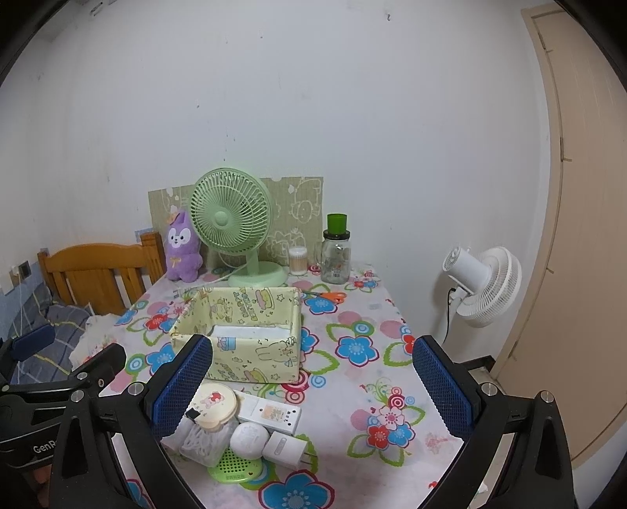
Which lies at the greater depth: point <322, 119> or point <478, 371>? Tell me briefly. Of point <322, 119> and point <478, 371>, the one sitting further away is point <478, 371>.
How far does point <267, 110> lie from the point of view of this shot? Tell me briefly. The z-distance from the camera to point <267, 110> is 59.7 centimetres.
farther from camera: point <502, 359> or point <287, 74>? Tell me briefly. Of the pair point <502, 359> and point <287, 74>, the one farther out is point <502, 359>.
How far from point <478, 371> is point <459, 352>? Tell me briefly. Point <459, 352> and point <478, 371> are 29.0 centimetres apart.
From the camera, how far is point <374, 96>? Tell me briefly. Point <374, 96> appears at a camera distance of 58.5 centimetres.
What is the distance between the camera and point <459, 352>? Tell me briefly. The estimated depth of point <459, 352> from the camera is 106.9 centimetres.
